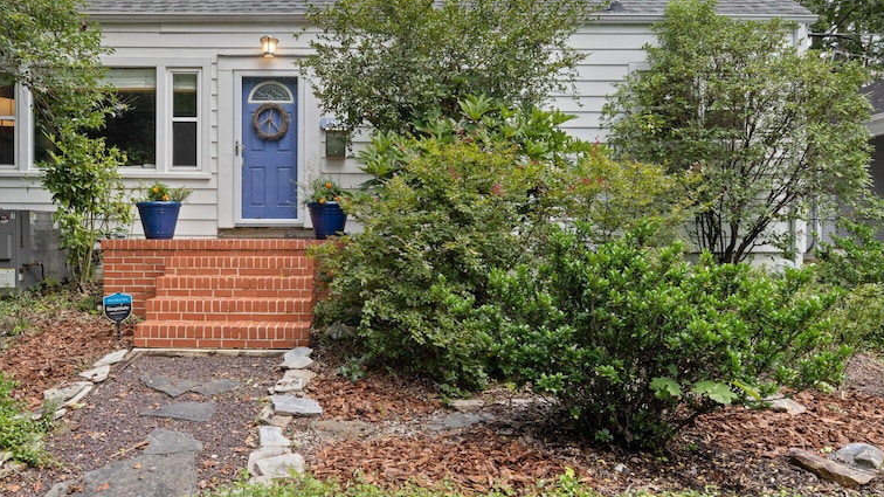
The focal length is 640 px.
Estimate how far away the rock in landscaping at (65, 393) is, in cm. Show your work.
Opposite edges: (44, 399), (92, 387)
Actual size: about 30.9 cm
Size in pixels = sqrt((92 - 44)^2 + (399 - 387)^2) = 49 px
Depth = focal length * actual size / size in pixels = 640 * 30.9 / 49 = 403.6 cm
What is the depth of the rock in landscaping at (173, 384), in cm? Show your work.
Opposite edges: (139, 377), (197, 384)
Actual size: about 37.9 cm
Size in pixels = sqrt((197 - 139)^2 + (384 - 377)^2) = 58 px
Depth = focal length * actual size / size in pixels = 640 * 37.9 / 58 = 418.2 cm
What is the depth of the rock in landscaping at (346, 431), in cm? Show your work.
Opposite edges: (312, 427), (373, 427)
Actual size: about 33.3 cm
Size in pixels = 373 - 312 = 61 px
Depth = focal length * actual size / size in pixels = 640 * 33.3 / 61 = 349.4 cm
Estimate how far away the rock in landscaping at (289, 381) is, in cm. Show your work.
Opposite edges: (270, 393), (315, 374)
Actual size: about 31.8 cm
Size in pixels = sqrt((315 - 270)^2 + (393 - 374)^2) = 49 px
Depth = focal length * actual size / size in pixels = 640 * 31.8 / 49 = 415.3 cm
